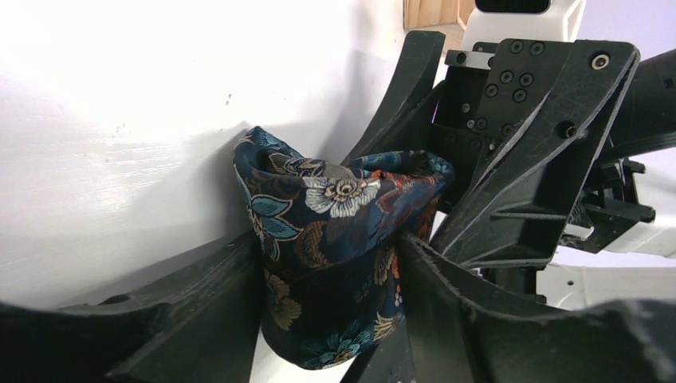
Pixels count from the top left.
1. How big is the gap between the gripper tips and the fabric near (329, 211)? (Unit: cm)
Around 4.3 centimetres, I'd say.
